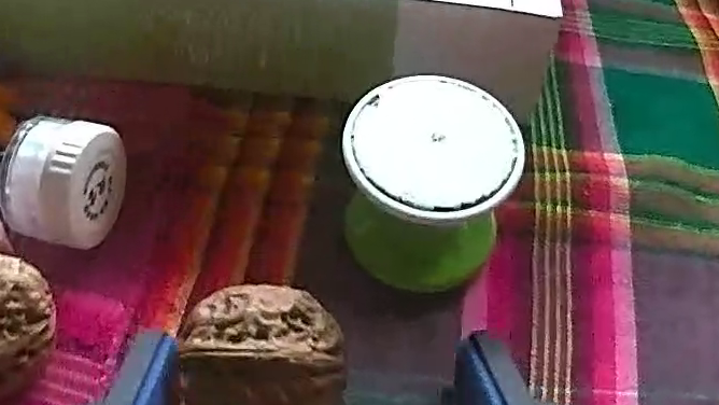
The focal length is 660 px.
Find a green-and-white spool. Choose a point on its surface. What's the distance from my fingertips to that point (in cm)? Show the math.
Where the fingertips would meet: at (316, 362), depth ≈ 12.9 cm
Green-and-white spool: at (433, 150), depth ≈ 11.9 cm
Forward = object depth − fingertip depth = 11.9 − 12.9 = -1.0 cm
Right of the fingertips ≈ 2.1 cm
Down from the fingertips ≈ -4.2 cm
Straight-line distance = √(forward² + right² + down²) = √((-1.0)² + 2.1² + (-4.2)²) = 4.8 cm
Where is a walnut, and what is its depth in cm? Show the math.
Position in the image: (259, 349)
Edges: (180, 364), (344, 364)
Size in the image = 344 − 180 = 164 px
Actual size ≈ 2.8 cm
Depth = focal length × actual size ÷ size in the image = 660 × 2.8 ÷ 164 = 11.3 cm
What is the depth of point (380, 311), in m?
0.133
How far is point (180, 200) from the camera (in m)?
0.151
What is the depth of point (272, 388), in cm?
10.4
